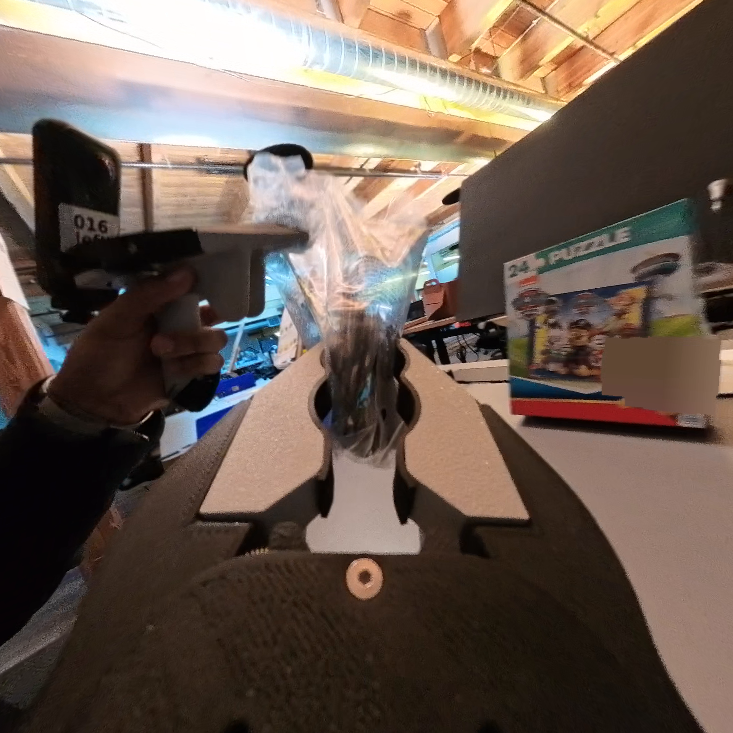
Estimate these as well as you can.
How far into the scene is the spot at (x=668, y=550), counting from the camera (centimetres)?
19.1 centimetres
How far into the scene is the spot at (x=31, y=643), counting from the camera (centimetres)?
135.3 centimetres
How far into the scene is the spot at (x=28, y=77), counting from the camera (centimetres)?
163.6 centimetres
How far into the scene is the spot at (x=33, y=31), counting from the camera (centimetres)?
159.3 centimetres
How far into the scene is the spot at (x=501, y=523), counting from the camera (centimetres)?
6.2 centimetres
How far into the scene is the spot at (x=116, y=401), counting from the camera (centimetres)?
21.9 centimetres
